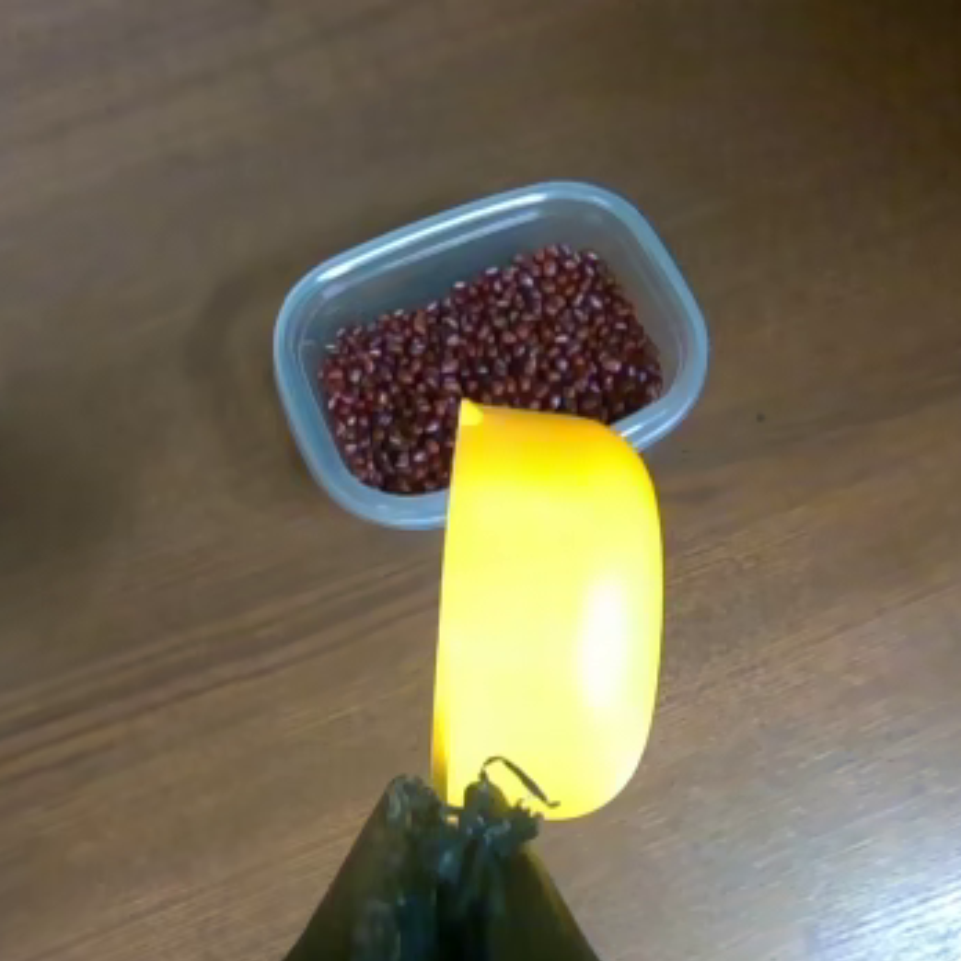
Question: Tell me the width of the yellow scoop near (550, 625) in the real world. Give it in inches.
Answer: ~1.0 in.

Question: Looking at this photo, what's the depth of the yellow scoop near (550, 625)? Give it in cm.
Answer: ~10.3 cm.

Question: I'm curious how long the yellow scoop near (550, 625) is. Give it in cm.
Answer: ~4.5 cm.

